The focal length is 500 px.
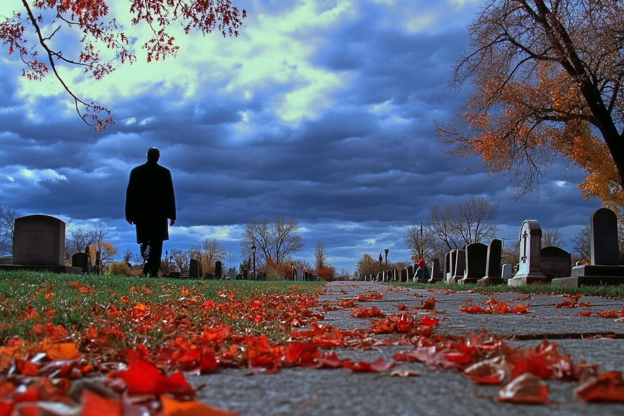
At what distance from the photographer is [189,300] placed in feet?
18.1

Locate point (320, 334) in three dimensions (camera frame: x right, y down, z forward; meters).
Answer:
(0.05, 0.74, 2.92)

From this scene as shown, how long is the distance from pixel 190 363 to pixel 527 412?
128 cm

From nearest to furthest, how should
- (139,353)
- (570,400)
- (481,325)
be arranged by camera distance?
(570,400)
(139,353)
(481,325)

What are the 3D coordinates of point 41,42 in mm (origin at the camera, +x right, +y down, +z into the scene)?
(-5261, -3229, 9672)

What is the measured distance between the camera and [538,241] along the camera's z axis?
51.8 feet

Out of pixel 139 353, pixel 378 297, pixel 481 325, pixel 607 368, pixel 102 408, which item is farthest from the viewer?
pixel 378 297

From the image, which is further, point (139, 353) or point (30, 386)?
point (139, 353)

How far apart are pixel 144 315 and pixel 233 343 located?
153cm

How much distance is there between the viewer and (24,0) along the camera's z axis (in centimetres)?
911

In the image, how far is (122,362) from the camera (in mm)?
2219

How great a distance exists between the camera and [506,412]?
1300 mm

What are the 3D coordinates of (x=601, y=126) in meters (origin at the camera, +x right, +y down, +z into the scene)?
(9.24, -2.60, 15.85)

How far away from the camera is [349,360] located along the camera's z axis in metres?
2.05

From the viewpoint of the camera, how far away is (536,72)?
21297 mm

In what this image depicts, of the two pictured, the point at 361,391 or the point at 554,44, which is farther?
the point at 554,44

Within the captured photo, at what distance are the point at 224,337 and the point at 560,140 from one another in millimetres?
20601

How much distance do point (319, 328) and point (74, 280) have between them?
590cm

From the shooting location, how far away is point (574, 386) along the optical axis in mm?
1539

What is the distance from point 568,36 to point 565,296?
9.56 m

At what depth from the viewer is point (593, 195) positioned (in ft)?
88.1

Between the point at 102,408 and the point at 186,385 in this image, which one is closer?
the point at 102,408

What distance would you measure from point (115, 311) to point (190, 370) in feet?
7.79
